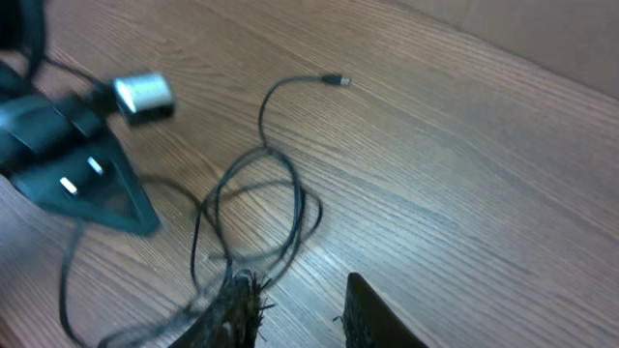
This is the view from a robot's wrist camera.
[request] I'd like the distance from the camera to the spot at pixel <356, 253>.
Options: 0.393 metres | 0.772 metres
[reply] 0.393 metres
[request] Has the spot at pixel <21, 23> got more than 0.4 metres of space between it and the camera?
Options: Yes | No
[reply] No
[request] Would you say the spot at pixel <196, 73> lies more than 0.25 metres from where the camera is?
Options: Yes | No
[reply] Yes
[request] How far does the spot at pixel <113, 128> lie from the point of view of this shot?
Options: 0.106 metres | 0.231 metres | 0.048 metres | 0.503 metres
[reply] 0.503 metres
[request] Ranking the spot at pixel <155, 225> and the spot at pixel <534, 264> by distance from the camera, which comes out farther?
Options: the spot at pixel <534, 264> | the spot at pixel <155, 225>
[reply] the spot at pixel <534, 264>
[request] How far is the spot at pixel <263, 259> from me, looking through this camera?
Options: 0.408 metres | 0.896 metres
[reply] 0.408 metres
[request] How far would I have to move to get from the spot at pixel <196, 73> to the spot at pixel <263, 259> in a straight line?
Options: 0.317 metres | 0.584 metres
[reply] 0.317 metres
